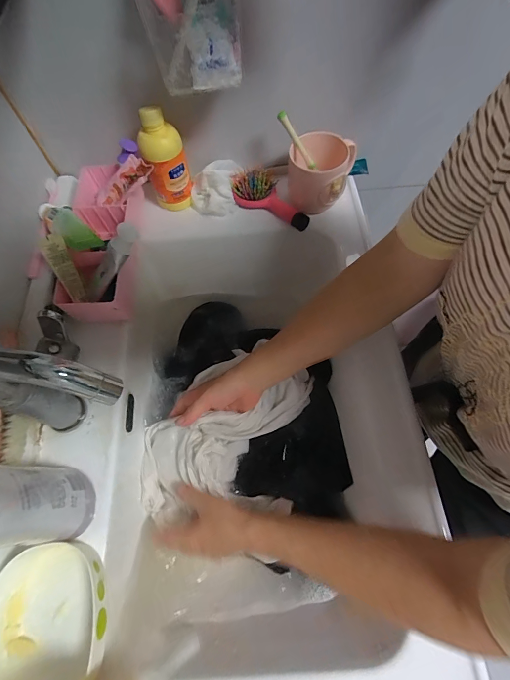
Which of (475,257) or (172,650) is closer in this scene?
(475,257)

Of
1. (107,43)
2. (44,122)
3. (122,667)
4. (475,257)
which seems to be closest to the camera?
(475,257)

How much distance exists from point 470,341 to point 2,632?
51.4cm

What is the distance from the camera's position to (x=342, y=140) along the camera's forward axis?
49.9 cm

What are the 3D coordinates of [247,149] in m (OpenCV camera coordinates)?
(-0.012, -0.307, 0.542)

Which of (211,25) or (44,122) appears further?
(44,122)

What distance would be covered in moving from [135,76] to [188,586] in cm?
69.7

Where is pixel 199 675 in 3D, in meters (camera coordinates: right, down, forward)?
(-0.053, 0.321, 0.321)

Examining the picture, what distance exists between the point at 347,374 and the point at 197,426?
0.232m

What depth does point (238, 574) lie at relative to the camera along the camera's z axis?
437 mm

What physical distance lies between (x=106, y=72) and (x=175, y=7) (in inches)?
6.33

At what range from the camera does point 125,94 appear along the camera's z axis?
0.499 m

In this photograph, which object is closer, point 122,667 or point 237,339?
point 122,667

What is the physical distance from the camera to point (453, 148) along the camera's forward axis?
0.835 ft

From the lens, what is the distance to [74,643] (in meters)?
0.327

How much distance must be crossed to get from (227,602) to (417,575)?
0.258 m

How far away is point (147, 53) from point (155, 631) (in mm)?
725

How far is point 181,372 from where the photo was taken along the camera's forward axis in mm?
545

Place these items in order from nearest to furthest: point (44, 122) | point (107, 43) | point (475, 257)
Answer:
point (475, 257) < point (107, 43) < point (44, 122)

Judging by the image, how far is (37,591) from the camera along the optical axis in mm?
349

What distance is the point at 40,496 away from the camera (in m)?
0.307

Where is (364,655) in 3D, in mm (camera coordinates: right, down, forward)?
(106, 304, 324)

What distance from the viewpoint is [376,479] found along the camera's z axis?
1.347 feet
